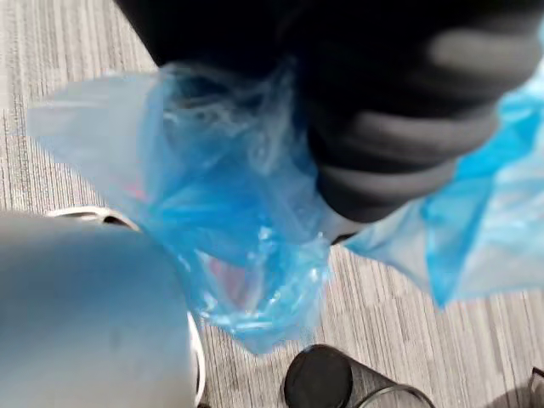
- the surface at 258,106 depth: 6.7 cm
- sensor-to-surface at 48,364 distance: 9.4 cm
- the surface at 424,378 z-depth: 73.6 cm
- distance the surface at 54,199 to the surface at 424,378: 101.2 cm
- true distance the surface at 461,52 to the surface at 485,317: 113.0 cm
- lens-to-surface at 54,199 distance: 47.1 cm
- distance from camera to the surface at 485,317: 86.2 cm
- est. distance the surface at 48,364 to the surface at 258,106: 12.0 cm
